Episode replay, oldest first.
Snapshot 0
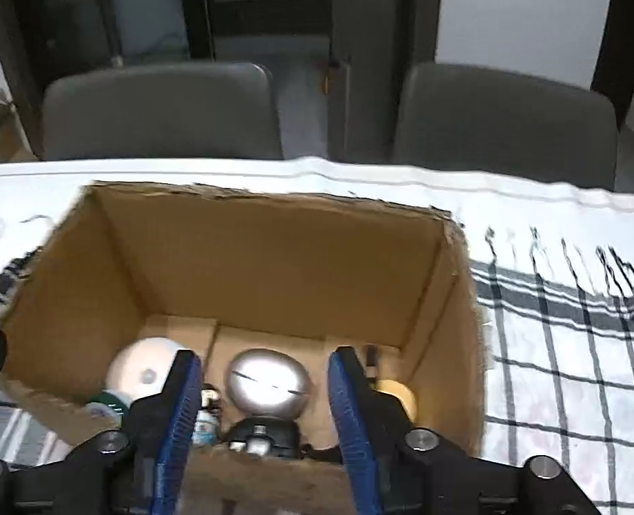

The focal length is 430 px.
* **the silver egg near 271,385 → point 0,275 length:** 0.34 meters
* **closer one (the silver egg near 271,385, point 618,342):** The silver egg near 271,385
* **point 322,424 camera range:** 0.29 meters
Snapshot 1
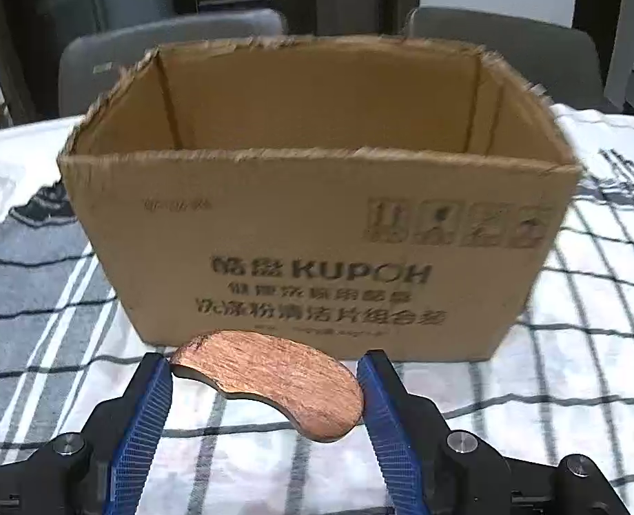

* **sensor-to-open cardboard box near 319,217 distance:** 0.17 meters
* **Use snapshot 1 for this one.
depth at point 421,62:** 0.26 meters
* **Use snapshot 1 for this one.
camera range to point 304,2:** 2.75 meters
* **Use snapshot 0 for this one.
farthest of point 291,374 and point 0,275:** Point 0,275
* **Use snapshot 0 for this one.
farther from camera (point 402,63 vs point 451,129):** Point 402,63
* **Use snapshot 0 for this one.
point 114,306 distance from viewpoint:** 0.29 meters
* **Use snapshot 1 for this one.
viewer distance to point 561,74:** 0.56 meters
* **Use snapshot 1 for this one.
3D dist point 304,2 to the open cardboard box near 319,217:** 3.19 meters
